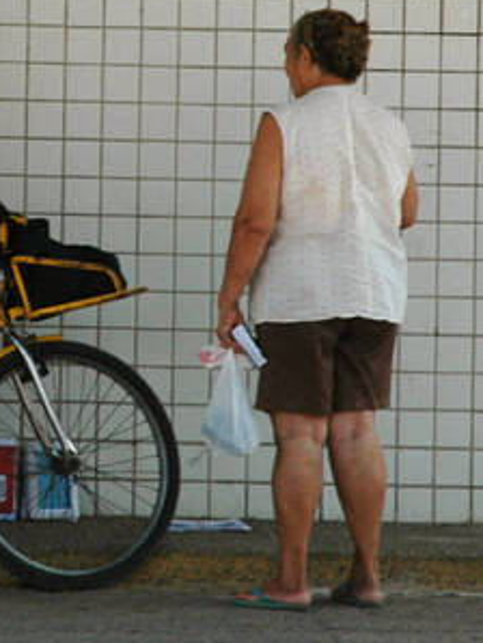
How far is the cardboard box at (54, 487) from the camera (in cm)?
1202.9
